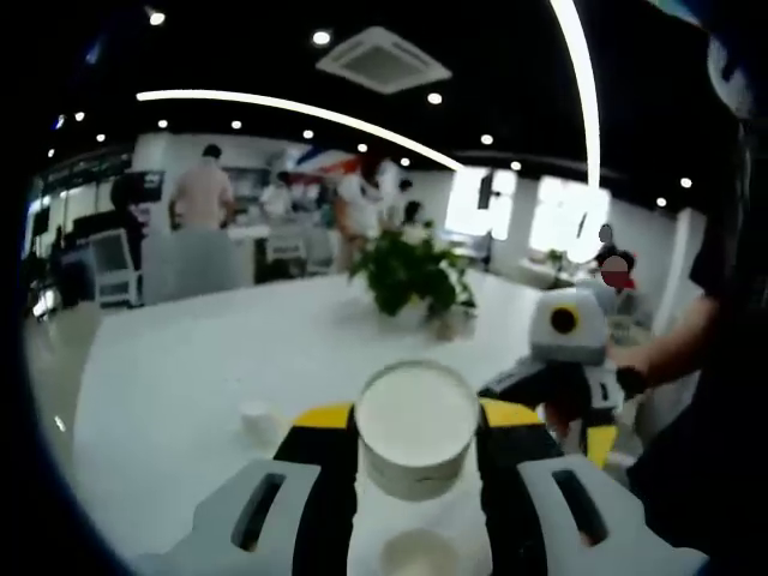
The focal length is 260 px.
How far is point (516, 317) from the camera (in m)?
1.11
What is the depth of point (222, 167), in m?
3.25
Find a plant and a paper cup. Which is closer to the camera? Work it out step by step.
Plant: at (406, 269), depth ≈ 72.9 cm
Paper cup: at (417, 411), depth ≈ 9.6 cm
Compare the depths: 9.6 < 72.9
Answer: paper cup
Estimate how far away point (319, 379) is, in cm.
53.3
